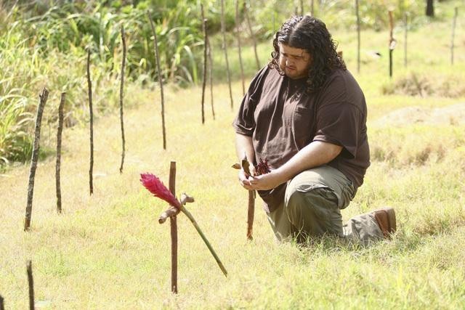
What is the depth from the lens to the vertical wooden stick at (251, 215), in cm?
837.8
